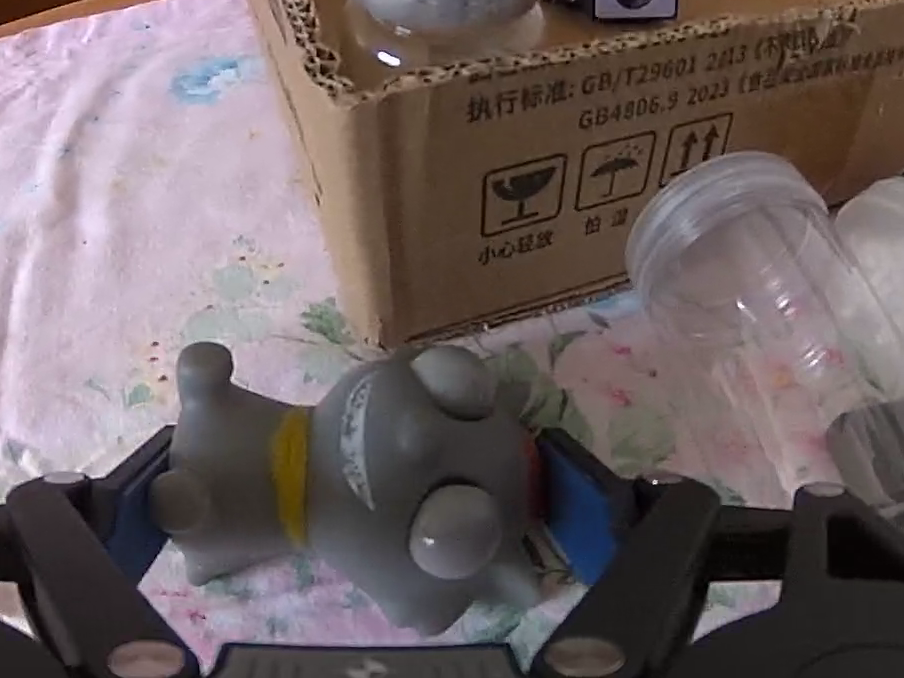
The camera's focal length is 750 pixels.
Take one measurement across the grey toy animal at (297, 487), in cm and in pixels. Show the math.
True size: about 6.6 cm
Edges: (153, 486), (532, 491)
Apparent size = sqrt((532 - 153)^2 + (491 - 486)^2) = 379 px
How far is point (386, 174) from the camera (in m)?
0.144
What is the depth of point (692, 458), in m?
0.158
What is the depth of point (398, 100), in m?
0.133
